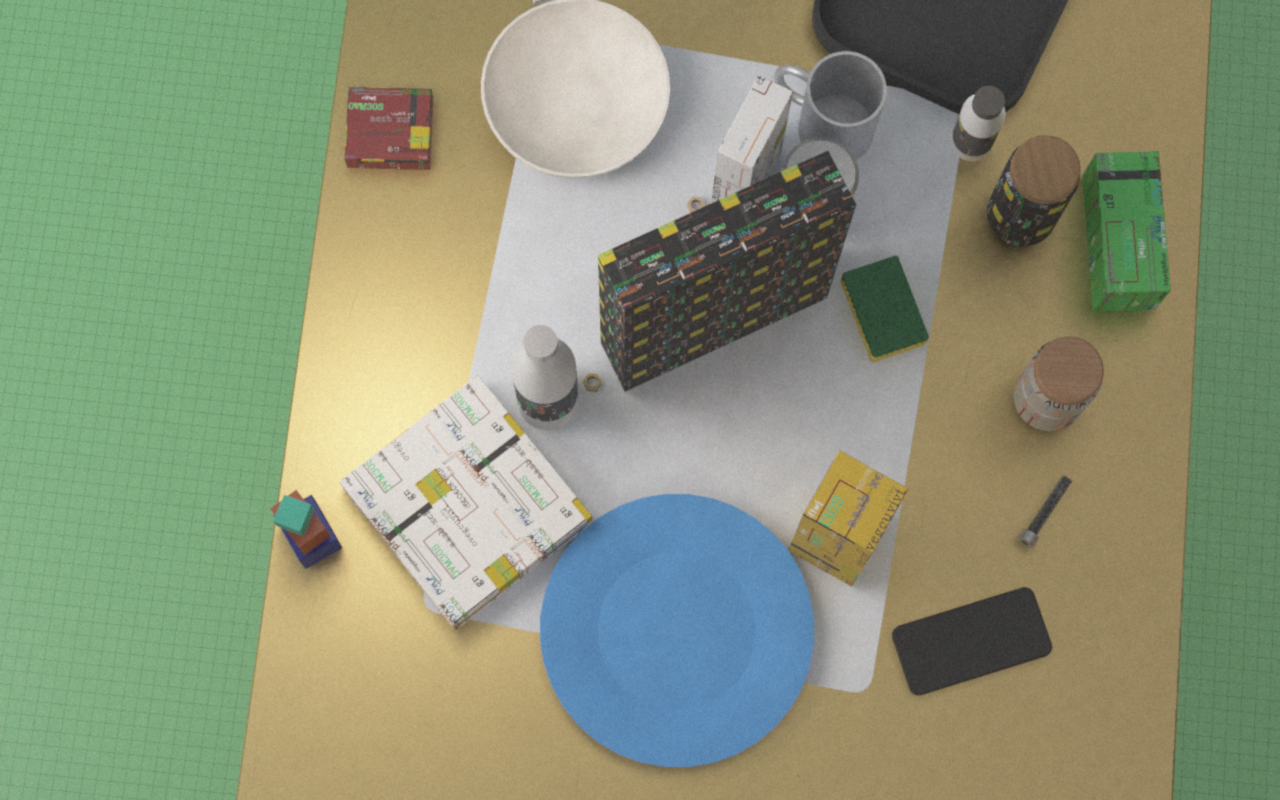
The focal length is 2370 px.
Could you estimate how far the bowl seen at x=575, y=88 is from the camera? In feet, please. Number only. Answer: 7.9
Please tell me the depth of the point at x=615, y=716 as seen from the camera. In feet, please. Number only. Answer: 7.4
The point at x=1206, y=61 or the point at x=111, y=248, farther from camera? Answer: point at x=111, y=248
I need to know: is the point at x=519, y=449 over 4 feet from the camera? Write 1 for yes and 0 for no. Answer: 1
Measure how far the bowl seen at x=575, y=88 and the point at x=875, y=56 are from each other. In feet, please. Number only. Answer: 1.0
